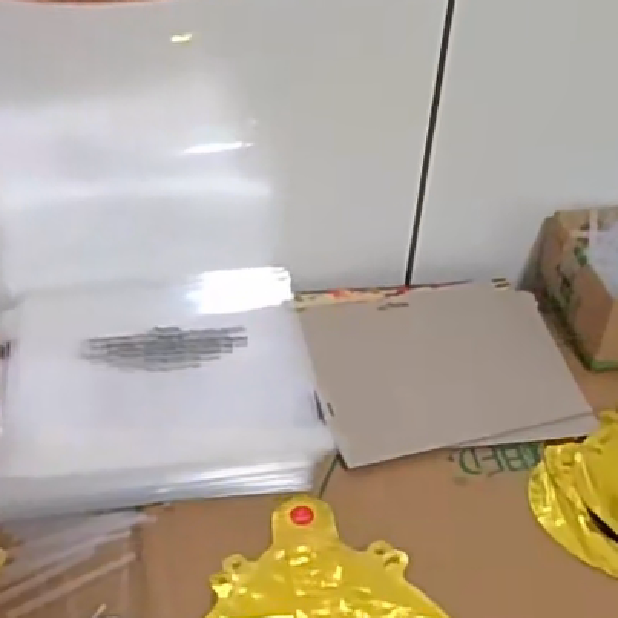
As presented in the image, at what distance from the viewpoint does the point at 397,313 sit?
0.739m

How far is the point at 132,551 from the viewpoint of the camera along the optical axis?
0.536m

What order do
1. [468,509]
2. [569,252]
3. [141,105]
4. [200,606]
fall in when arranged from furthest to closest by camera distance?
[569,252] → [141,105] → [468,509] → [200,606]

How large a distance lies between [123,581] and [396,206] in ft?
1.209

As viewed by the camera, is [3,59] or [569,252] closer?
[3,59]

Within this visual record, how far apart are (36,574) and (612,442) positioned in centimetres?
40.0

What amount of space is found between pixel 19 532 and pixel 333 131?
0.367 m

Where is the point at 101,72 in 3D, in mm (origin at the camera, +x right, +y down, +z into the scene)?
(-147, -168, 627)

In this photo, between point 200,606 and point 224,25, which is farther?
point 224,25

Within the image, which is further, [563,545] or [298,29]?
[298,29]

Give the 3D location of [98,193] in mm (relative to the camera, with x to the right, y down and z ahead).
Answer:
(-159, -87, 664)

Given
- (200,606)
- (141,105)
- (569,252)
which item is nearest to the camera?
(200,606)

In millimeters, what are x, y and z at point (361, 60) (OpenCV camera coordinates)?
(38, -182, 647)

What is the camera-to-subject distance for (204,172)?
0.678 meters

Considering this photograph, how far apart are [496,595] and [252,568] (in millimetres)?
149

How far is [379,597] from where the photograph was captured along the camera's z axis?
51.3 centimetres

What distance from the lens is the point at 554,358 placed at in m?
0.695

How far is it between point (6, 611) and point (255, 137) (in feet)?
1.232

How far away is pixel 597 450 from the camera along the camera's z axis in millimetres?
616

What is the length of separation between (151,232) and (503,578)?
367mm

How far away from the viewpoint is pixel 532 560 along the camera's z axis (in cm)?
54.3

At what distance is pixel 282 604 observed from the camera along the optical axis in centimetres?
51.0

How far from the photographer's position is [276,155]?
68.2 cm
